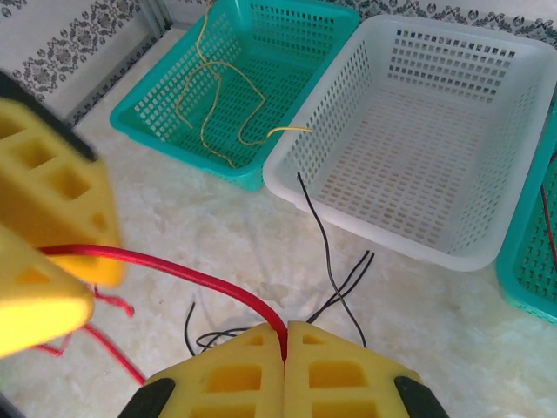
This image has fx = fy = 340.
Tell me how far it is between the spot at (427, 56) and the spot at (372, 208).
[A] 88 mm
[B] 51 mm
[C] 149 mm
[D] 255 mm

D

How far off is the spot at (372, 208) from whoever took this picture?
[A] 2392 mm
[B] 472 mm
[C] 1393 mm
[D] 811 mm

B

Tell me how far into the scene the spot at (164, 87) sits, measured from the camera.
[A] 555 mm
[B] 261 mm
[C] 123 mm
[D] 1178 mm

A

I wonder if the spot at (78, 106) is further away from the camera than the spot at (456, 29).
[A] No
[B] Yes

B

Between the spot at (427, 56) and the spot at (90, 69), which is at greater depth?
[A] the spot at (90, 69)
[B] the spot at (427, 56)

A

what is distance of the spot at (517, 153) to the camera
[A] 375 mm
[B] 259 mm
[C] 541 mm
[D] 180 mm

A

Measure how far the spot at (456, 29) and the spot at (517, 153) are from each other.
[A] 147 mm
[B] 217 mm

B

